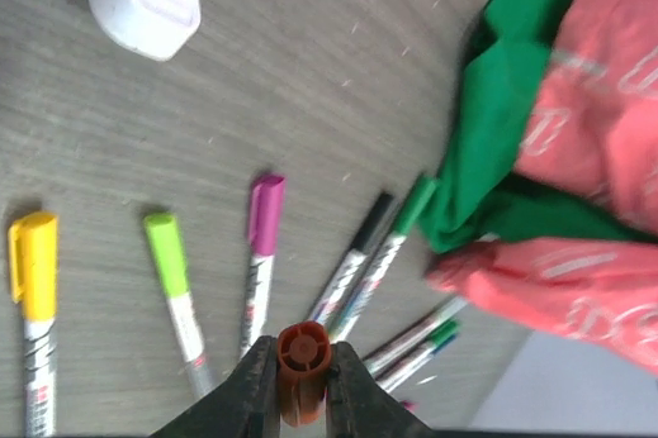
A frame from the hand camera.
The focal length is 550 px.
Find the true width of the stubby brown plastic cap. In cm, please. roughly 1.1 cm
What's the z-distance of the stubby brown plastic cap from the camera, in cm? roughly 11.8 cm
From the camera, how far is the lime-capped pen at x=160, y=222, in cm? roughly 22.1 cm
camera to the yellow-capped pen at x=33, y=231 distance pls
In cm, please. roughly 18.2 cm
